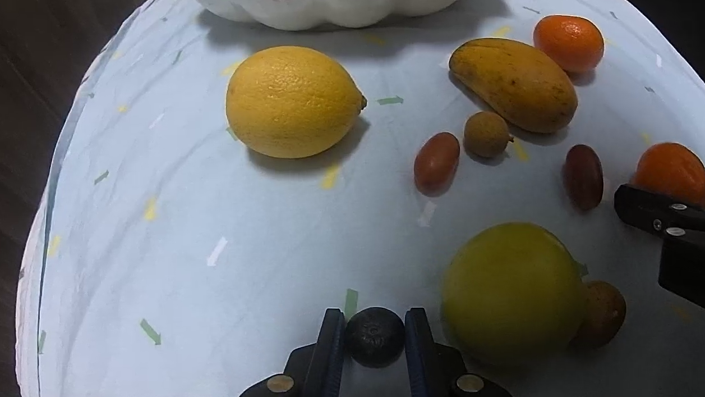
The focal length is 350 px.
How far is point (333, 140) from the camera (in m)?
0.148
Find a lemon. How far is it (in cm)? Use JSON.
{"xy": [291, 109], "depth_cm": 13.0}
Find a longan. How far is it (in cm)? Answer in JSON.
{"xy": [485, 135], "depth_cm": 14.7}
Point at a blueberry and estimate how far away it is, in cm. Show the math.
Pixel: (374, 336)
Opposite edges: (375, 306), (375, 368)
Size in pixels = 368 − 306 = 62 px
True size ≈ 2.2 cm
Depth = focal length × true size / size in pixels = 350 × 2.2 / 62 = 12.4 cm
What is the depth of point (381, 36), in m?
0.207
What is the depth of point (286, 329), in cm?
12.8
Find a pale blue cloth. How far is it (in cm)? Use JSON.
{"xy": [165, 209], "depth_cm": 15.6}
